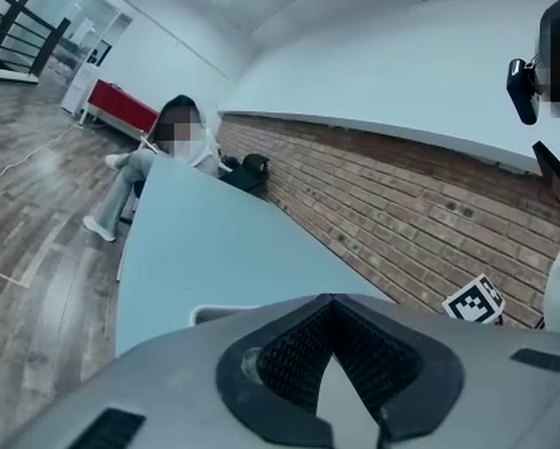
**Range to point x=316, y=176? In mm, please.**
Roughly 1243 millimetres from the viewpoint.

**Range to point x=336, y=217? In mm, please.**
Roughly 1033 millimetres from the viewpoint.

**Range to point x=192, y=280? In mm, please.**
Roughly 308 millimetres from the viewpoint.

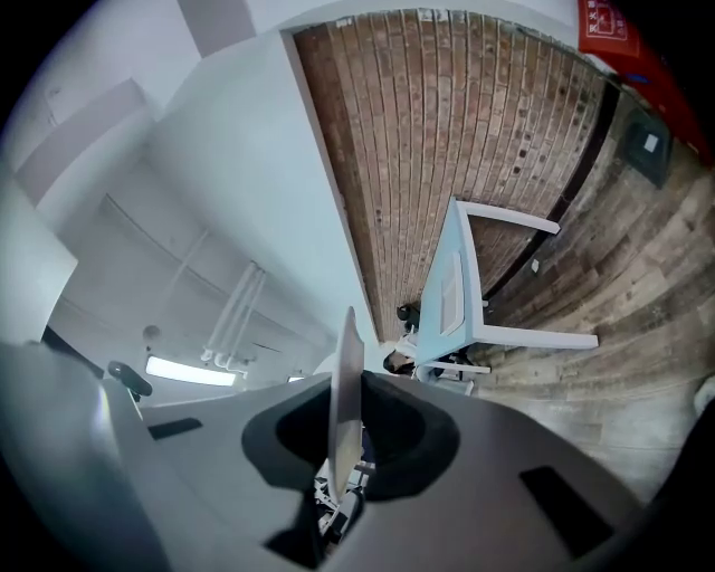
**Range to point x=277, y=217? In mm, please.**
Roughly 1170 millimetres from the viewpoint.

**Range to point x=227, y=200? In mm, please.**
Roughly 1081 millimetres from the viewpoint.

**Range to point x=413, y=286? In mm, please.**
Roughly 1815 millimetres from the viewpoint.

